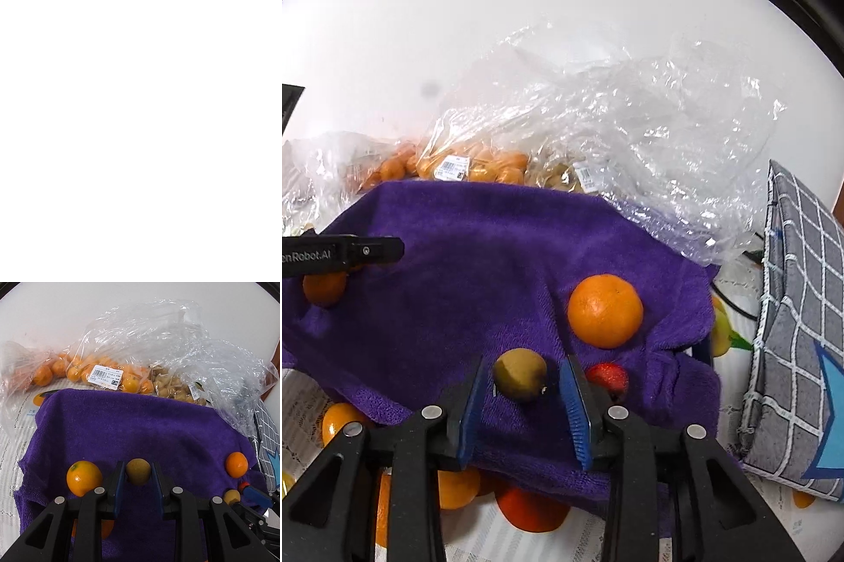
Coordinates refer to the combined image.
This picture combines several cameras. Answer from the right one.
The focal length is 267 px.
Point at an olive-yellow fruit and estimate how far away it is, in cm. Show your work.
Location: (519, 374)
Edges: (518, 401), (520, 348)
Apparent size = √((520 - 518)² + (401 - 348)²) = 53 px
Actual size ≈ 2.7 cm
Depth = focal length × actual size / apparent size = 267 × 2.7 / 53 = 13.6 cm
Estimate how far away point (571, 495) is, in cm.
8.2
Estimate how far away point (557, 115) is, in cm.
26.7
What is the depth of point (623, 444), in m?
0.063
